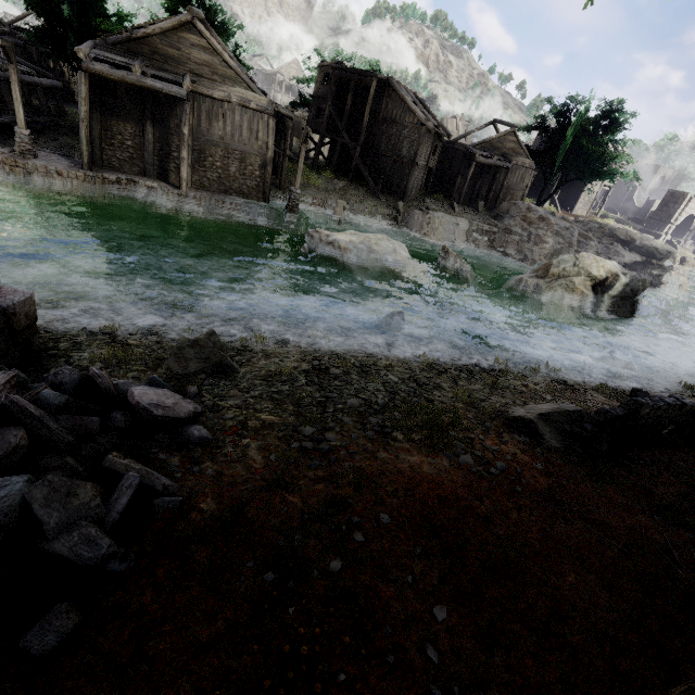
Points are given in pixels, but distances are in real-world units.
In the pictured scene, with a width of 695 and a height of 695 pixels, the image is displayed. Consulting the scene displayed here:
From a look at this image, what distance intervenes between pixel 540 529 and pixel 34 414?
17.1 ft

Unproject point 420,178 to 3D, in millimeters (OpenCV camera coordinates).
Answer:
(7284, -16780, 34531)

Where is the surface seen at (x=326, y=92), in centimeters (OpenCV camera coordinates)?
(-205, -2466, 3366)

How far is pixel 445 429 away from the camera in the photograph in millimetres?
5574

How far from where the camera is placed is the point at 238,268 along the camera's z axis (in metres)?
14.9

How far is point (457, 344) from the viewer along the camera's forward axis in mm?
11133

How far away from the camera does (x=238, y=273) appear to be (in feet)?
47.3

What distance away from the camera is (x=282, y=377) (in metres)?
6.60

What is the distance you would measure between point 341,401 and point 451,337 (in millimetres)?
7249

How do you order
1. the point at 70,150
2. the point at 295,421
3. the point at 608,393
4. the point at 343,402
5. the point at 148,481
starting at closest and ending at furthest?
the point at 148,481, the point at 295,421, the point at 343,402, the point at 608,393, the point at 70,150

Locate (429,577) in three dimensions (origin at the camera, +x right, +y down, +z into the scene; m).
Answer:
(0.71, 1.99, 3.01)

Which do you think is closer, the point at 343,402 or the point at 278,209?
the point at 343,402

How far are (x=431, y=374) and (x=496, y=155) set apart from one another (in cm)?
3948

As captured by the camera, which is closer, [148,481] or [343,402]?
[148,481]

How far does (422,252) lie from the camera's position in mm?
25422

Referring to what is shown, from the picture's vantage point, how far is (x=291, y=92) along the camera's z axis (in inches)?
2630

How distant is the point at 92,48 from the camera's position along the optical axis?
1741 cm

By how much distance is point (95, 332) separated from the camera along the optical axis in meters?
7.23

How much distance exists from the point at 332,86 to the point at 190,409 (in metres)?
38.0

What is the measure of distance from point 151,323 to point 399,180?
1230 inches

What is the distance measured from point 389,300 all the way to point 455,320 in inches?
118

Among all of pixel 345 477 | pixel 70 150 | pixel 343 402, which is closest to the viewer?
pixel 345 477
